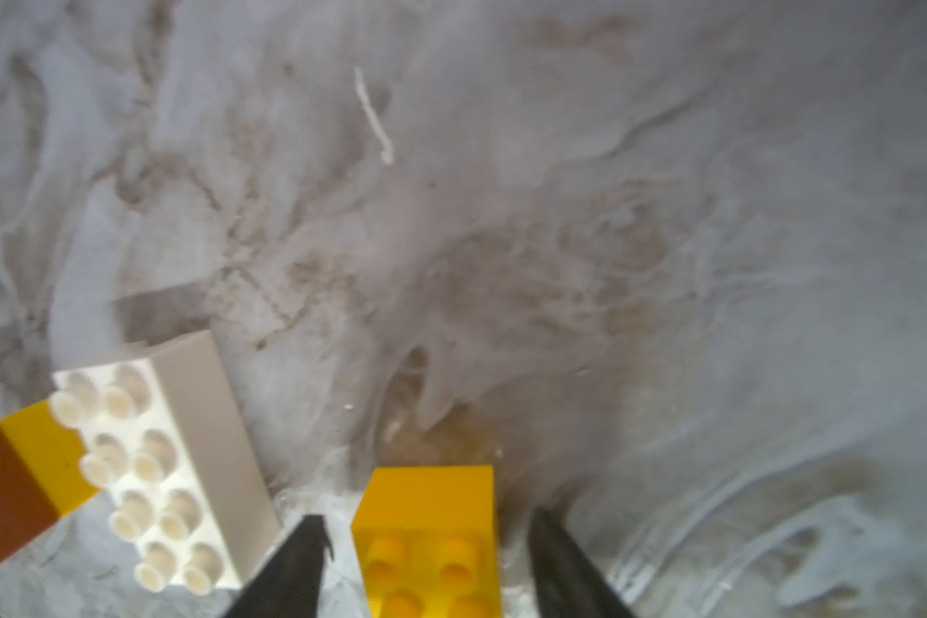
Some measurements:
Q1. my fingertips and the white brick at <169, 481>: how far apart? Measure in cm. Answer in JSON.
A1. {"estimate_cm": 6.8}

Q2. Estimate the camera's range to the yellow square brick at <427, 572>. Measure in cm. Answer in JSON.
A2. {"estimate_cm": 8.3}

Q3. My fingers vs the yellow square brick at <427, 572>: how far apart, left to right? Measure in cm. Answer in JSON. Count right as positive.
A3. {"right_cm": -0.1}

